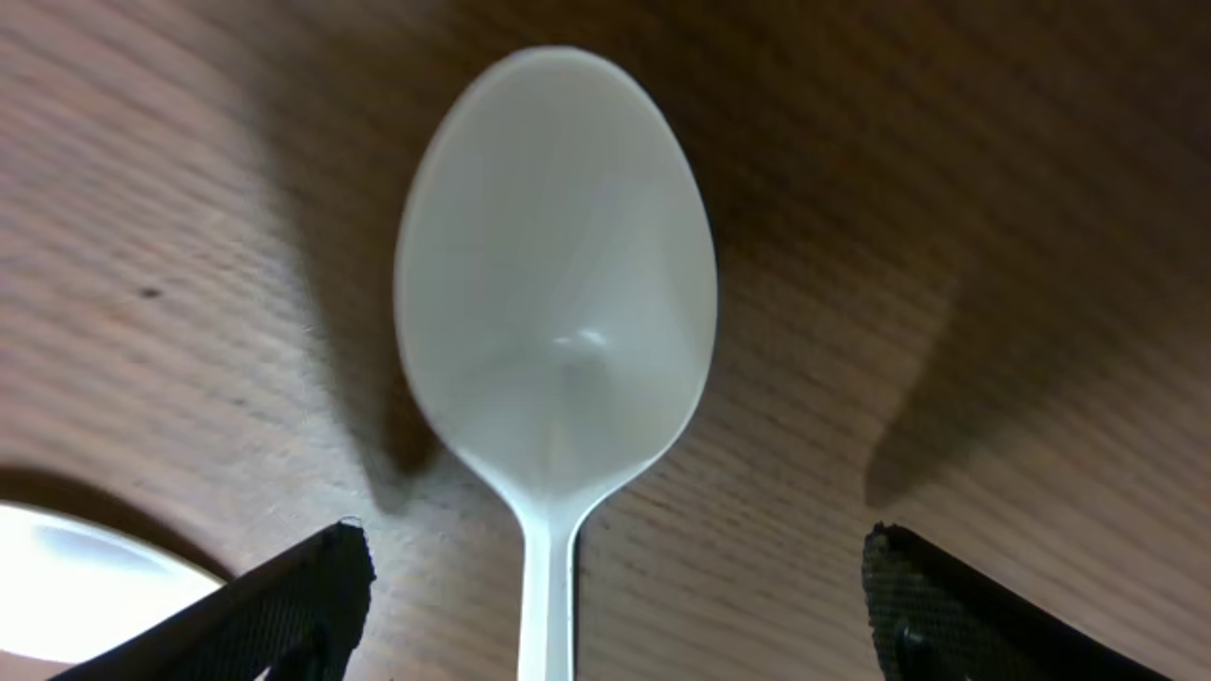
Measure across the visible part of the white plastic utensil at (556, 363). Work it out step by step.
Actual size ≈ 3.9 cm
Edge pixels: (406, 371), (710, 356)
Size in the image = sqrt((710 - 406)^2 + (371 - 356)^2) = 304 px
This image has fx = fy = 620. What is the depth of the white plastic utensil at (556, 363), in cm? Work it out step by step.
Depth = focal length * actual size / size in the image = 620 * 3.9 / 304 = 8.0 cm
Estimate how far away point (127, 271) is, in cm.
8.1
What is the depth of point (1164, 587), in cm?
11.4
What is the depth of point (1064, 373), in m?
0.090
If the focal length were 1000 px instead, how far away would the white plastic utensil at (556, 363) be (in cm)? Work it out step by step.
Depth = focal length * actual size / size in the image = 1000 * 3.9 / 304 = 12.8 cm
